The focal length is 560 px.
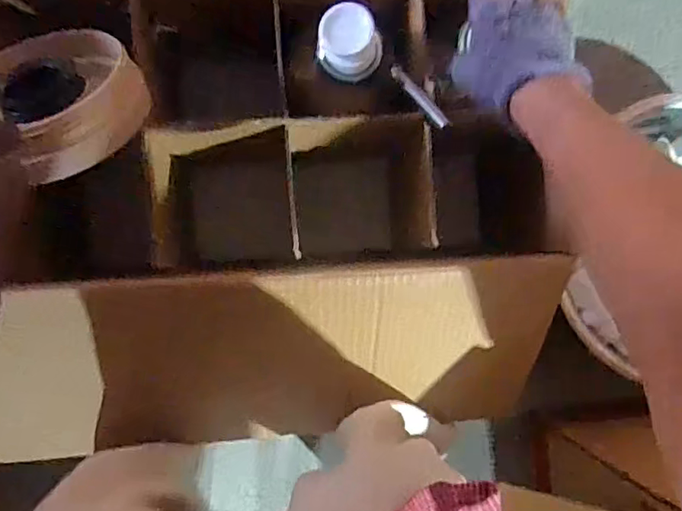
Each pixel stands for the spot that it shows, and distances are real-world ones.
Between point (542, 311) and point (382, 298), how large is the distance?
15.4 centimetres

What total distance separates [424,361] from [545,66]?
0.295 m

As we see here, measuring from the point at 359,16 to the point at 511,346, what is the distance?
0.328 metres

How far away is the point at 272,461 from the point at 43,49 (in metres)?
0.509

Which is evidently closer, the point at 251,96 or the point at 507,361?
the point at 507,361

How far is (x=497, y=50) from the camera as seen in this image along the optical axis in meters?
0.402

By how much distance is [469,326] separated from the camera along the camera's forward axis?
1.698 ft

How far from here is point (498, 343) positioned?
1.752 ft

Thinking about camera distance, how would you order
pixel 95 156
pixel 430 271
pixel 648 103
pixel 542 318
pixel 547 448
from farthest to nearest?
1. pixel 547 448
2. pixel 648 103
3. pixel 542 318
4. pixel 430 271
5. pixel 95 156

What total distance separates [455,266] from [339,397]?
33.5 centimetres

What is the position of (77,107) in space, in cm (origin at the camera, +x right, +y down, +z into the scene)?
(-16.7, -9.4, 36.5)

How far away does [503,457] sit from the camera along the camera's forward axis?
2.388 feet

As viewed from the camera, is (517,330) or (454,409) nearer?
(517,330)

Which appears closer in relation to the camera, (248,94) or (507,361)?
(507,361)

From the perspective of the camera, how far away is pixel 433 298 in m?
0.483

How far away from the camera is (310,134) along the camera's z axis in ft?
1.838

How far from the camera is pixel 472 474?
2.408ft

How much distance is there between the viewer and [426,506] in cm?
26.9

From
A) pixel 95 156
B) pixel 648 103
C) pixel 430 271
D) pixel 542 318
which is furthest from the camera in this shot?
pixel 648 103

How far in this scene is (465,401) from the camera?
61.2 cm

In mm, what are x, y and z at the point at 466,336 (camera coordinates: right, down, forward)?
(121, 78, 529)

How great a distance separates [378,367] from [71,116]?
341 mm

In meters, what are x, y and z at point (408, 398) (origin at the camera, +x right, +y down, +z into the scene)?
(0.072, 0.152, 0.587)
